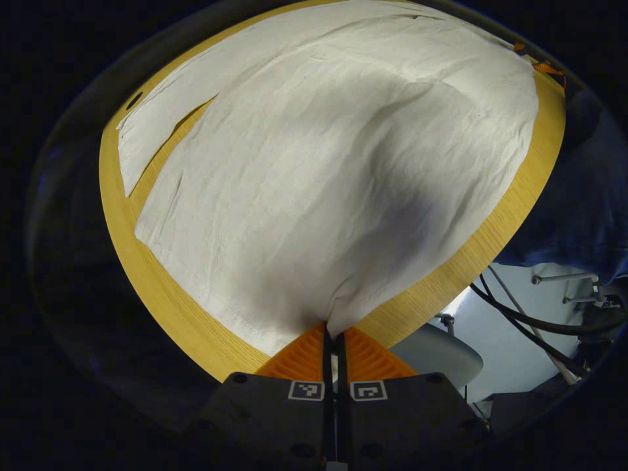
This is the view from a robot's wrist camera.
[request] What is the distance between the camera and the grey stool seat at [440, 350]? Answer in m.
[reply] Roughly 0.295 meters
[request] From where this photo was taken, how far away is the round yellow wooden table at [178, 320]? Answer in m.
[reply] Roughly 0.156 meters
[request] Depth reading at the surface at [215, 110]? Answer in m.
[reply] Roughly 0.141 meters
